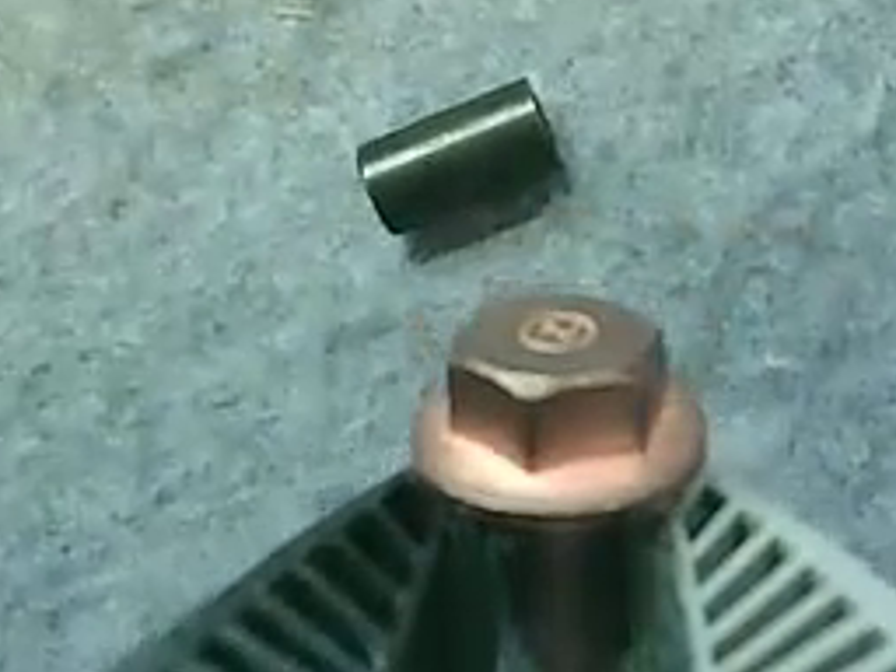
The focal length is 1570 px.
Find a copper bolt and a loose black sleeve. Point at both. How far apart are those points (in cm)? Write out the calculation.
Copper bolt: pixel (554, 414), depth ~ 10.9 cm
Loose black sleeve: pixel (453, 155), depth ~ 28.2 cm
Difference in the image plane ~ 3.5 cm
Depth difference = 28.2 - 10.9 = 17.3 cm
Total distance = sqrt(difference in the image plane**2 + depth difference**2) = sqrt(3.5**2 + 17.3**2) = 17.7 cm
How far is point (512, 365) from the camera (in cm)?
11.0
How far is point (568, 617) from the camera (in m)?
0.117
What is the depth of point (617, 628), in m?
0.119
